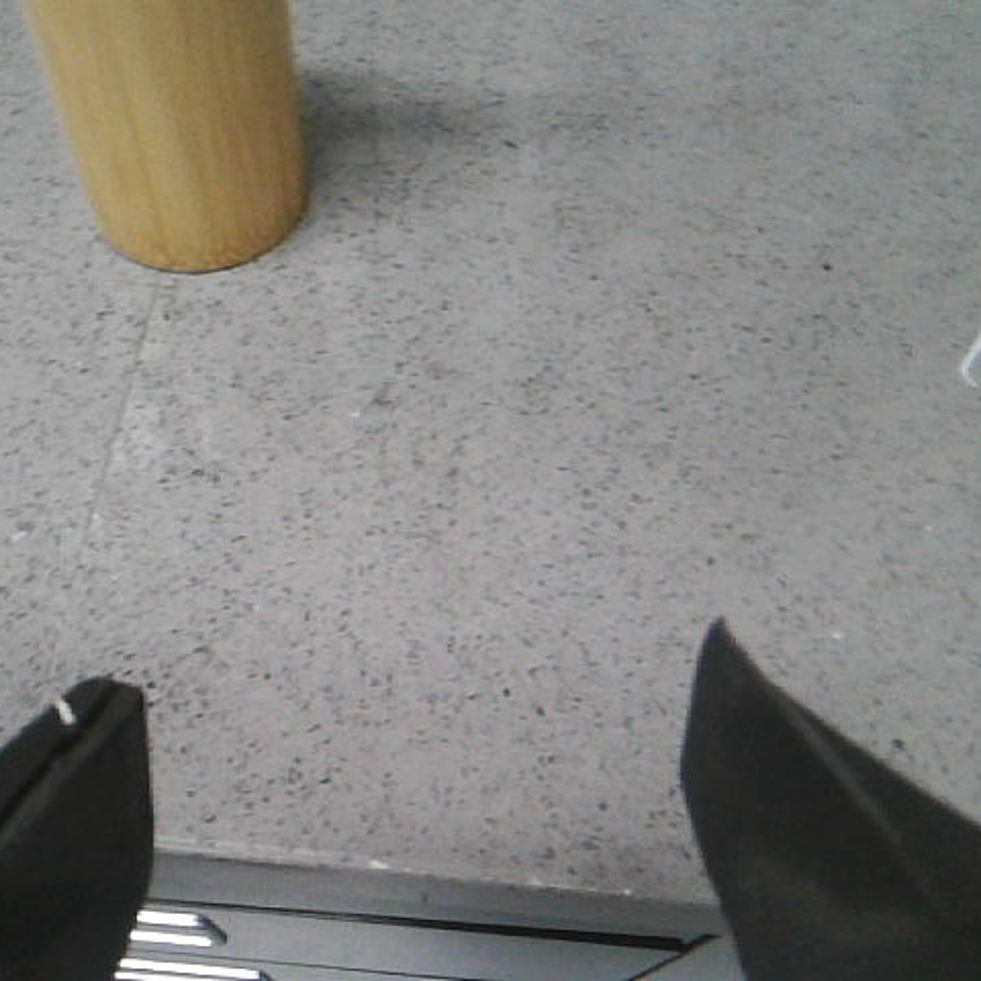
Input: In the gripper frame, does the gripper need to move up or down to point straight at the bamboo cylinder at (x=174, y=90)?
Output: Up
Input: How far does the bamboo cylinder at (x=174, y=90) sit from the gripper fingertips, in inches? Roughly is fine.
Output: About 9 in
